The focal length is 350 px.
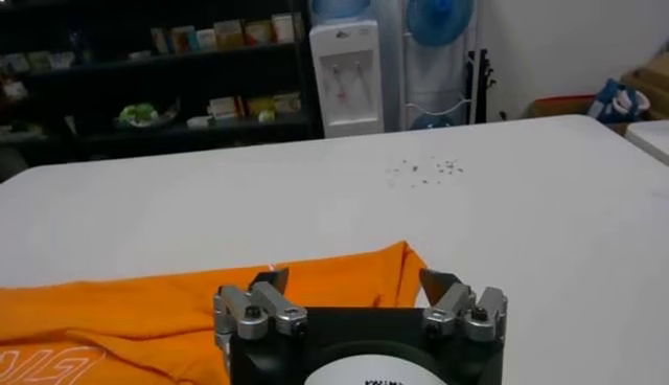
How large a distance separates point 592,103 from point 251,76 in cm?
183.9

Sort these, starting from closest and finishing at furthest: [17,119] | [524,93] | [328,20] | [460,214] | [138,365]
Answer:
[138,365] < [460,214] < [328,20] < [524,93] < [17,119]

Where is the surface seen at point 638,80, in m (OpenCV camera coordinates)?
(1.450, -0.562, 1.661)

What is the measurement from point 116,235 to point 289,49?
1574mm

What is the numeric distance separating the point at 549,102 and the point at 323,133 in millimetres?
1233

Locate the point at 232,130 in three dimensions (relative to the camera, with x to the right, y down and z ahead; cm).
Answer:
(-56.1, -35.0, 183.6)

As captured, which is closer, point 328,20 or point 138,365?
point 138,365

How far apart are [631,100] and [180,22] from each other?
7.408 ft

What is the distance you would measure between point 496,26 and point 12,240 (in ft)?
6.47

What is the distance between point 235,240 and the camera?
46.3 cm

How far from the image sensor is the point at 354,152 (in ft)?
2.10

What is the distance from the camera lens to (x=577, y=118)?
63.1cm

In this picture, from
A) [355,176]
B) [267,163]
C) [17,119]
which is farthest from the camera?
[17,119]

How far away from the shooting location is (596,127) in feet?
1.95

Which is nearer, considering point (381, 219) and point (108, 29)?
point (381, 219)

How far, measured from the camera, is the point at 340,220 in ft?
1.55

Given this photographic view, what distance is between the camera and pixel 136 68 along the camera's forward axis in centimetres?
196.9

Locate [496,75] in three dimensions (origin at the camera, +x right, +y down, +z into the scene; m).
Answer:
(0.841, -0.641, 1.834)

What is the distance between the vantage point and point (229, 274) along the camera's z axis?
406 millimetres

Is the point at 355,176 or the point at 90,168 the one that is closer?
the point at 355,176

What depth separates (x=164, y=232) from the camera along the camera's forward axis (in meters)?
0.50

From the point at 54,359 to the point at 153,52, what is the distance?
6.546 feet

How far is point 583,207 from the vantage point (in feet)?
1.40
